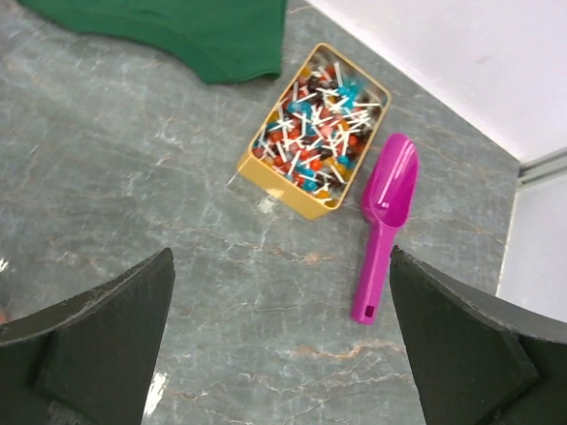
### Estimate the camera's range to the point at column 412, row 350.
Looks like 0.123 meters.

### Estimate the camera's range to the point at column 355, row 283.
Looks like 0.445 meters.

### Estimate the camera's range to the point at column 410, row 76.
Looks like 0.573 meters.

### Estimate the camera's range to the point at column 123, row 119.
Looks like 0.394 meters.

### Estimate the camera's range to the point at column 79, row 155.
Looks like 0.369 meters.

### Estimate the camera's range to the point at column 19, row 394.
Looks like 0.064 meters.

